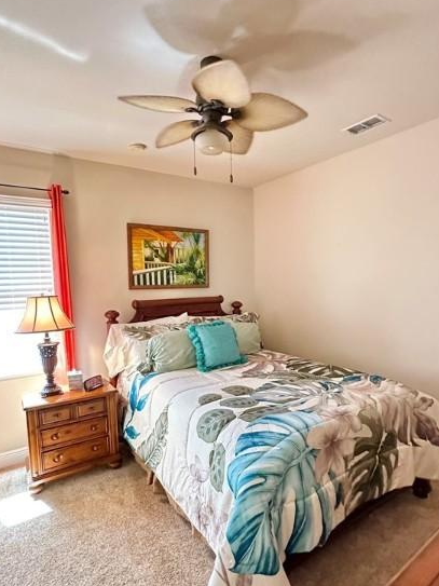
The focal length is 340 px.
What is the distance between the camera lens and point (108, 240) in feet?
10.4

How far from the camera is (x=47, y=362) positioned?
8.29 feet

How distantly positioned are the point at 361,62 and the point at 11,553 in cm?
326

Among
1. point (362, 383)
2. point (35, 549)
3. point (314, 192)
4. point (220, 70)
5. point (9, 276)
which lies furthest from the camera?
point (314, 192)

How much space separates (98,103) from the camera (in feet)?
7.11

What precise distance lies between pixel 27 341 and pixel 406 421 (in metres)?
2.87

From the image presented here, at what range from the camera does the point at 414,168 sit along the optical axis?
2.69m

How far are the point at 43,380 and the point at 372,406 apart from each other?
256 centimetres

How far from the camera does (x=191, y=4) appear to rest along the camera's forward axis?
56.9 inches

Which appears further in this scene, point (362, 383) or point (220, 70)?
point (362, 383)

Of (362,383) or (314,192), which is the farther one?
(314,192)

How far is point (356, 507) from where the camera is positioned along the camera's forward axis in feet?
5.56

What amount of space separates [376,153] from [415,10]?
146 centimetres

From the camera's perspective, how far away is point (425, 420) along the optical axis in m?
2.03

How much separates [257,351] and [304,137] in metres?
1.86

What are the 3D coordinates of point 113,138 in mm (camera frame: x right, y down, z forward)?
(-830, -1192, 2690)

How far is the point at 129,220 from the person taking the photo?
3306mm

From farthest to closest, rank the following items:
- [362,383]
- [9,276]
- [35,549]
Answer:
1. [9,276]
2. [362,383]
3. [35,549]

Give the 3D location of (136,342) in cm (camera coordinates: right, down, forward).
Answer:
(-70, 43, 279)

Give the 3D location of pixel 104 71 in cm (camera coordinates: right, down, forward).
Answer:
(-62, -117, 186)

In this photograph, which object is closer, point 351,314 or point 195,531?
point 195,531

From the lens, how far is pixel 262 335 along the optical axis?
4153mm

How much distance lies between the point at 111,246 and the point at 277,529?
2.66 metres
